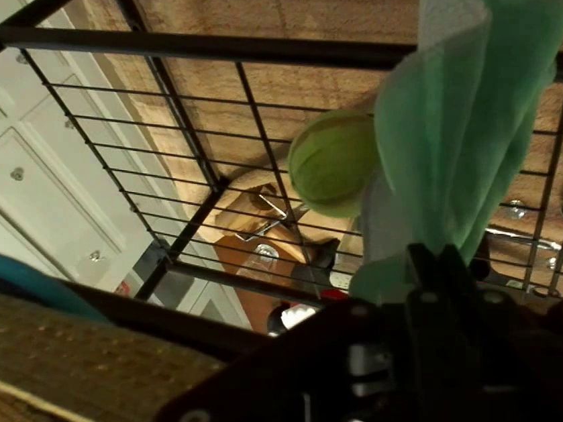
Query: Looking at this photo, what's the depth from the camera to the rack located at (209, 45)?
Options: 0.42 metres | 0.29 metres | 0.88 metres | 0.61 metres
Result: 0.29 metres
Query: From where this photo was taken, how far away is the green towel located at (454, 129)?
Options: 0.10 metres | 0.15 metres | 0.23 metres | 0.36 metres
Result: 0.15 metres
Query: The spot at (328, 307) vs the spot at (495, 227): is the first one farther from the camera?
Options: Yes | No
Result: No
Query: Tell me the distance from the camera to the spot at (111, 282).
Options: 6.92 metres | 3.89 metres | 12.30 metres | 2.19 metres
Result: 2.19 metres
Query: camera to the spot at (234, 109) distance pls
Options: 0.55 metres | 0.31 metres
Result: 0.55 metres
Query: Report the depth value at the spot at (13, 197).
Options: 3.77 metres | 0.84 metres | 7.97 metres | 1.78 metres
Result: 1.78 metres
